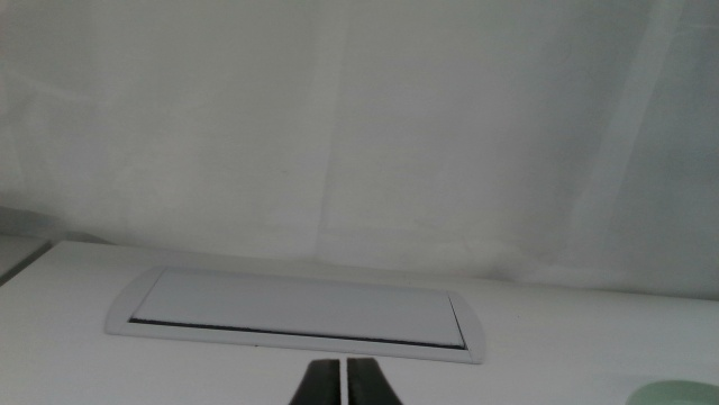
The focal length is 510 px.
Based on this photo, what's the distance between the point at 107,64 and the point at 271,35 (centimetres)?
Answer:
They're about 16.6 centimetres apart.
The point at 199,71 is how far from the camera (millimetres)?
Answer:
The point at 199,71 sits about 502 millimetres away.
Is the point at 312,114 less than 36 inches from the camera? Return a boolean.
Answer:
true
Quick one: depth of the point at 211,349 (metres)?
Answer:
It's roughly 0.424 metres from the lens.
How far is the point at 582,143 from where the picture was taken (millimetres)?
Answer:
536 millimetres, roughly.
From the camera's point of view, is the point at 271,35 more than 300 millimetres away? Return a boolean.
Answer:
true
